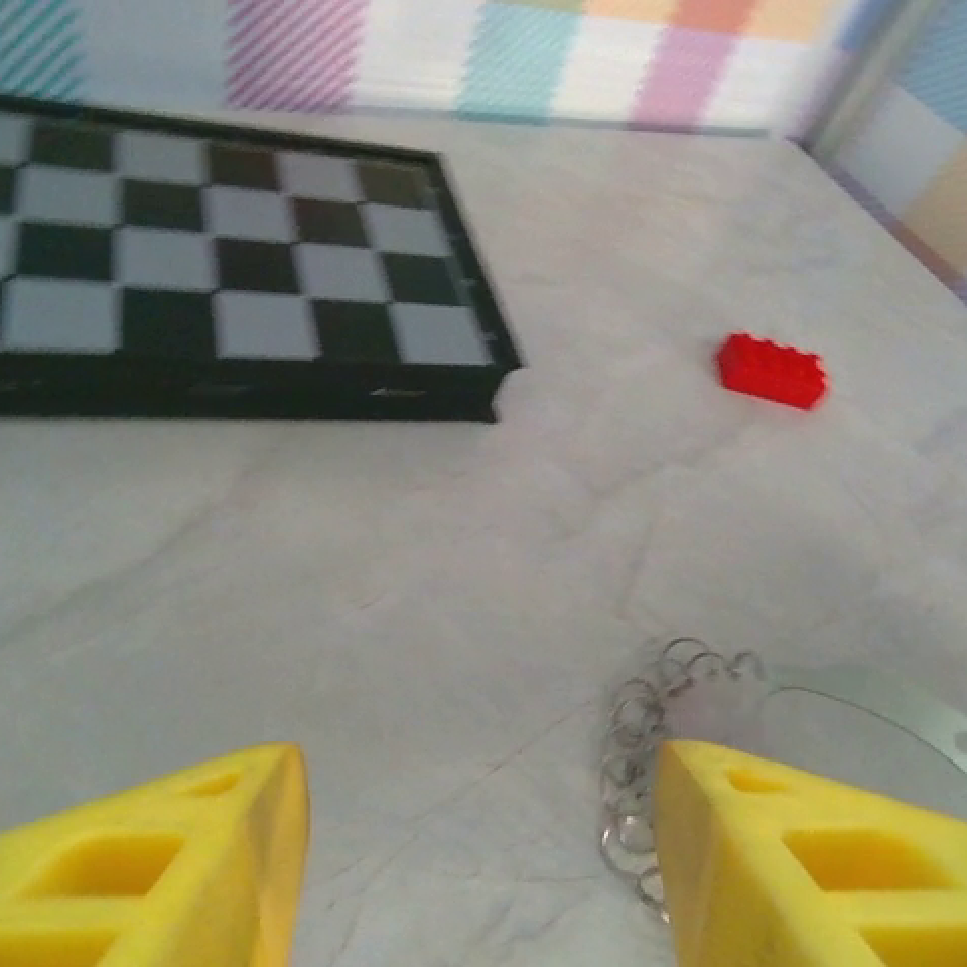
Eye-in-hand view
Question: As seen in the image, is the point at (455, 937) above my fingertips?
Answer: No.

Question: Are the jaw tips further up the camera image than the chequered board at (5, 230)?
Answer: No.

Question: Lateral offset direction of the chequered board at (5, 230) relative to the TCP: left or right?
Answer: I'd say left.

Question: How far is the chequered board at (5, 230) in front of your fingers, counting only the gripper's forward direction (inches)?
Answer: Roughly 10.9 inches ahead of the tips.

